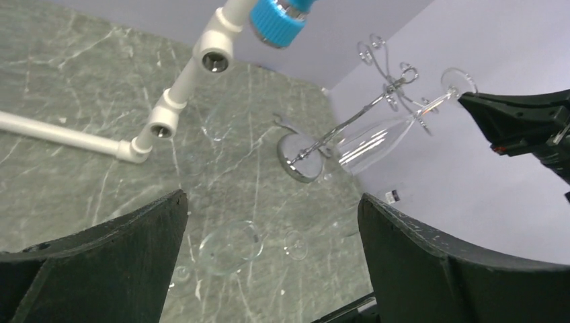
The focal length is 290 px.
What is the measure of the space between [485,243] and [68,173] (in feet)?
2.966

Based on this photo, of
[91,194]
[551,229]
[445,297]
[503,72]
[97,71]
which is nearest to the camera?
[445,297]

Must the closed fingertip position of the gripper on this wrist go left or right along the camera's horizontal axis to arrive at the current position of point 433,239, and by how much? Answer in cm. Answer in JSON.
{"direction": "right", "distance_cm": 5.1}

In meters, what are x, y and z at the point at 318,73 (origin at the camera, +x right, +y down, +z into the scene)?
(0.122, -0.317, 1.017)

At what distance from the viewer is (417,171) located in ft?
2.810

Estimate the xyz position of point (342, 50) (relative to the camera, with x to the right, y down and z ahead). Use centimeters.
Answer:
(19.0, -36.6, 94.2)

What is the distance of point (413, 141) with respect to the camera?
0.867 meters

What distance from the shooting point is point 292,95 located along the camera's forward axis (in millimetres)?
944

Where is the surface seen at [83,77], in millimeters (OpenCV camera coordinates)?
(-373, -160, 531)

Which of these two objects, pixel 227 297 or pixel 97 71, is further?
pixel 97 71

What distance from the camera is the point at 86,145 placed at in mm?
466

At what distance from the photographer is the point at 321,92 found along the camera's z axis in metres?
1.077

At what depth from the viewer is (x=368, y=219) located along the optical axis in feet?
0.430

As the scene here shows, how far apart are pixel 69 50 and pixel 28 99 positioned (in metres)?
0.136

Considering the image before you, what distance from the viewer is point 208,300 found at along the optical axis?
48.8 centimetres

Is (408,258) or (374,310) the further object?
(374,310)

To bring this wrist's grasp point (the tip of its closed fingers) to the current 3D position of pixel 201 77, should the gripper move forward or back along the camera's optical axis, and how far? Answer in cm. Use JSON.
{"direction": "forward", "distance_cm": 21.5}

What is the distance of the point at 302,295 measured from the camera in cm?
61.0

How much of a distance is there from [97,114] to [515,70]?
921 mm

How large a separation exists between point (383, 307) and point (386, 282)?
12mm

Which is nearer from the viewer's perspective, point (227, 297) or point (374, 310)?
point (227, 297)

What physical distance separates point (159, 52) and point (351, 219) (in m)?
0.659

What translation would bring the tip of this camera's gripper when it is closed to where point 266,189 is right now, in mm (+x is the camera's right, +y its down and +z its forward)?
(-36, 44, 534)

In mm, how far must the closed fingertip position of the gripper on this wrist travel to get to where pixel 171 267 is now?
57

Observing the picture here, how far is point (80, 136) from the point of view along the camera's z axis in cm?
45.9

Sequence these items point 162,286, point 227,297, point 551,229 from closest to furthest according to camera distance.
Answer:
point 162,286 < point 227,297 < point 551,229

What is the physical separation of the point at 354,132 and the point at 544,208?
0.550 meters
